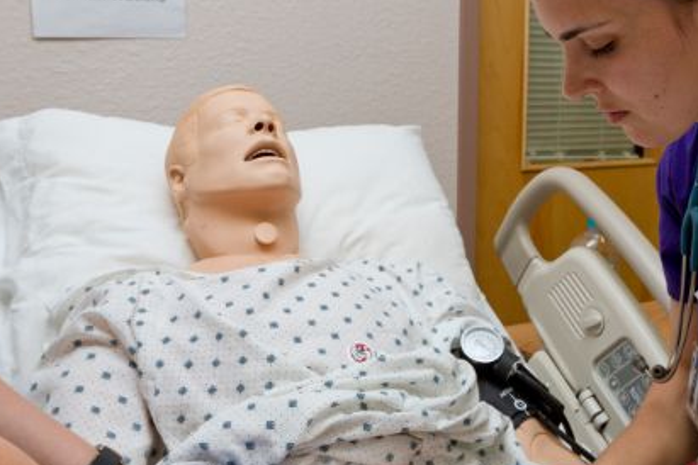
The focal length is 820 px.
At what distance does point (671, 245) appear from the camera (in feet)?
3.93

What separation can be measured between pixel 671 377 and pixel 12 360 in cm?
113

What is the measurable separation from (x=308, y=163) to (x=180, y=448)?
0.83 metres

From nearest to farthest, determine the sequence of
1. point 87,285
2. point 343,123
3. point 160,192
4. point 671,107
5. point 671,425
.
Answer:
1. point 671,107
2. point 671,425
3. point 87,285
4. point 160,192
5. point 343,123

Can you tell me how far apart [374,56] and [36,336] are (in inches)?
42.0

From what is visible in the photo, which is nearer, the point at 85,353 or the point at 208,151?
the point at 85,353

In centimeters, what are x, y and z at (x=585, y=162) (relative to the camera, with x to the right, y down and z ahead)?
(76, -23, 259)

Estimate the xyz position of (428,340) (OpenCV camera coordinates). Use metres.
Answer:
(0.14, 0.18, 1.42)

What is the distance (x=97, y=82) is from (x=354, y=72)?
62cm

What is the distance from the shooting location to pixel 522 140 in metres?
2.44

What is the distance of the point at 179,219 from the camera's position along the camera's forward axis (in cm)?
171

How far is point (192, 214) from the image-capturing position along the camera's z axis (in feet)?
5.32

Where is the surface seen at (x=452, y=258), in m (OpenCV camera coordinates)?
(0.23, 0.06, 1.81)

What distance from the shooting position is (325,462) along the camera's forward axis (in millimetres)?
1146

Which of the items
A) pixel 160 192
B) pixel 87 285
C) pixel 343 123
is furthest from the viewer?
pixel 343 123

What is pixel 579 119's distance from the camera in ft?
8.45

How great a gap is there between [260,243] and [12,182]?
0.55 m

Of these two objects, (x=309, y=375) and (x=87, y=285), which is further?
(x=87, y=285)

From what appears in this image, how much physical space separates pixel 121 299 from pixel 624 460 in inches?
31.4

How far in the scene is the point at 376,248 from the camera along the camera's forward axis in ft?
5.80

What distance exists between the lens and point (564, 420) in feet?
4.46

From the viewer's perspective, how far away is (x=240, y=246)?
1586mm

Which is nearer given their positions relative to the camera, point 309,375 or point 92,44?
point 309,375
